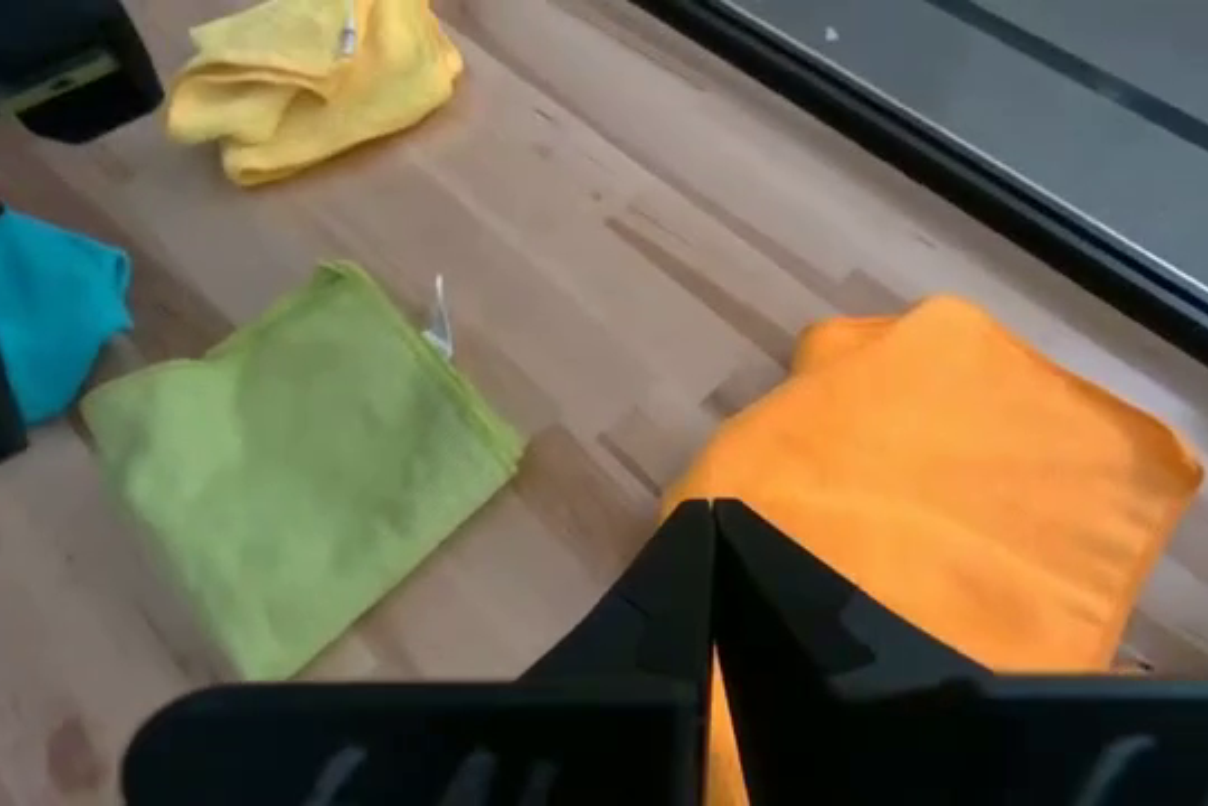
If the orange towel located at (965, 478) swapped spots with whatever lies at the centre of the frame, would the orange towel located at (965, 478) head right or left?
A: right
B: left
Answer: B: left
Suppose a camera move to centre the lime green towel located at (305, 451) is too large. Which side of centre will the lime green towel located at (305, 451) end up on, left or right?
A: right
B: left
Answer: A: right
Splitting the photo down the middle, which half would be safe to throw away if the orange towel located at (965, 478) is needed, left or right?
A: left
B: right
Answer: A: left
